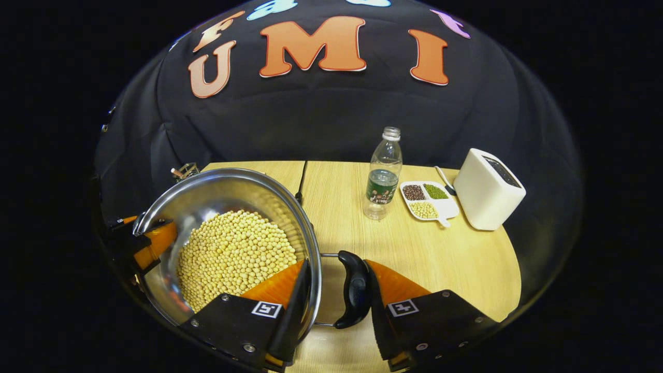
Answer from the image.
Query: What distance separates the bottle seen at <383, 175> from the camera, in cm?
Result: 28.9cm
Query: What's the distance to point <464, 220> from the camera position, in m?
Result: 0.333m
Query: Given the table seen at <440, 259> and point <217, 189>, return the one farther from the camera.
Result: the table seen at <440, 259>
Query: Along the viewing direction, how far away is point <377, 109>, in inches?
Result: 19.6in
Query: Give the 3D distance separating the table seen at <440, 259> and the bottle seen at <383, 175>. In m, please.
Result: 0.232m
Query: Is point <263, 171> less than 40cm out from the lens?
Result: no
